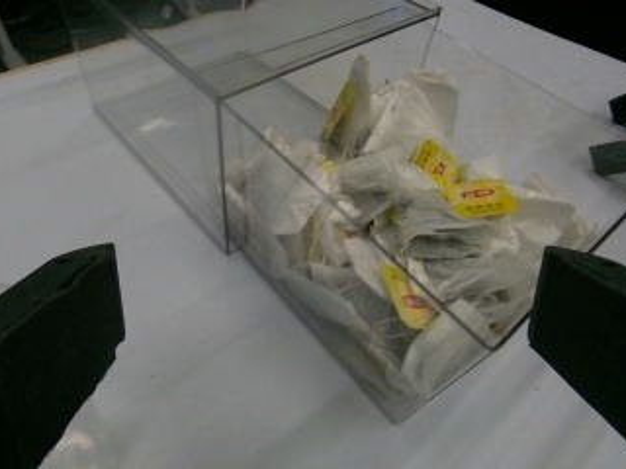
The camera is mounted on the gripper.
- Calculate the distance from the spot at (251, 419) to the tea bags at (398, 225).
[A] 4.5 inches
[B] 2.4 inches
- [A]
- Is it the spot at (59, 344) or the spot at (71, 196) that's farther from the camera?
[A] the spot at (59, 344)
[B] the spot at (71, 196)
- [B]
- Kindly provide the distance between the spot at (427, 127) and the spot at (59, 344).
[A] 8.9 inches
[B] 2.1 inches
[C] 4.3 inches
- [A]
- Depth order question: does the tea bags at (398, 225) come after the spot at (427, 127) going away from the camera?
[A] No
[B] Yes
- [A]
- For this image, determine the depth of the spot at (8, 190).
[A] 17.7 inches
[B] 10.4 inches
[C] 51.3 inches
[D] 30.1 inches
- [B]
